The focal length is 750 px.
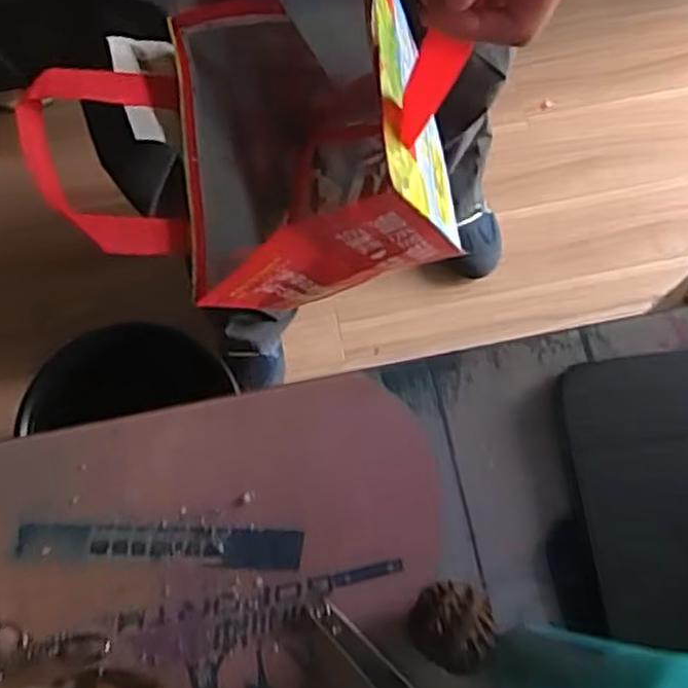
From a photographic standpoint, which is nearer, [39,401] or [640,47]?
[39,401]

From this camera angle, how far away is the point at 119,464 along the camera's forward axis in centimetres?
41.1

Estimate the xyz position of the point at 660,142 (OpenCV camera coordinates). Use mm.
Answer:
(572, -364, 1354)

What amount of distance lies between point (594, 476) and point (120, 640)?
263mm

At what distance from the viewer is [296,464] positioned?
413 millimetres

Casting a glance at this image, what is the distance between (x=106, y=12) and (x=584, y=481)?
0.521 m

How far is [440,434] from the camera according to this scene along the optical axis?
417 mm

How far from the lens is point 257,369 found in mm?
1119

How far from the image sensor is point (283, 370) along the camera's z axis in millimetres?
1165

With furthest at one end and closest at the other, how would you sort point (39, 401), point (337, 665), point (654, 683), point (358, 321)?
1. point (358, 321)
2. point (39, 401)
3. point (337, 665)
4. point (654, 683)

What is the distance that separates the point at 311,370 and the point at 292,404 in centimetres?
76.8

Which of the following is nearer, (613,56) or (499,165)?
(499,165)

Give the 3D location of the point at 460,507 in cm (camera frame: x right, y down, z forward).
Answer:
(6.3, 8.9, 40.5)

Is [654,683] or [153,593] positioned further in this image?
[153,593]

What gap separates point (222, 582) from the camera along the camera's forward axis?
0.392 meters

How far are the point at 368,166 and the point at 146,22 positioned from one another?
256 millimetres

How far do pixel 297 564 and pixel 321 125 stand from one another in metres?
0.499

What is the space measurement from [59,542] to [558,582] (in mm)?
267

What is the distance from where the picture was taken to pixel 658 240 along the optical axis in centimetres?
124.4

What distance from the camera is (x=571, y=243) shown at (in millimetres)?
1251

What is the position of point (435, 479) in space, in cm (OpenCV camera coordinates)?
(5.0, 7.5, 41.0)

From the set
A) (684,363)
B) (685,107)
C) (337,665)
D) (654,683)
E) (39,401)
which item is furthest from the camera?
(685,107)

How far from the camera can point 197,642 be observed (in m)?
0.384
